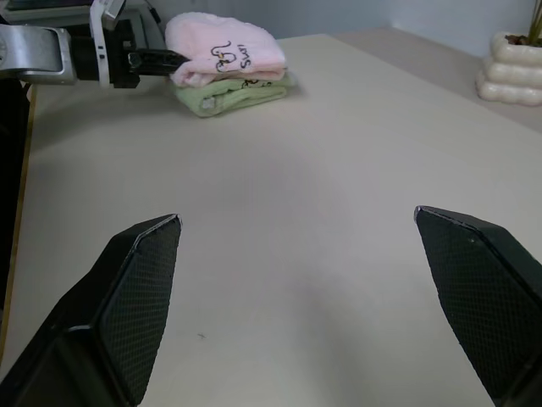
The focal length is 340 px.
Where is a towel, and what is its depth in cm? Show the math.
Pixel: (223, 48)
Edge pixels: (175, 51), (276, 42)
Apparent size = sqrt((276 - 175)^2 + (51 - 42)^2) = 101 px
Real size ≈ 14.1 cm
Depth = focal length * real size / apparent size = 340 * 14.1 / 101 = 47.5 cm
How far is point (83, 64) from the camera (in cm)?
39.0
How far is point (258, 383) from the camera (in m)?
0.198
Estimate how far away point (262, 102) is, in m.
0.494
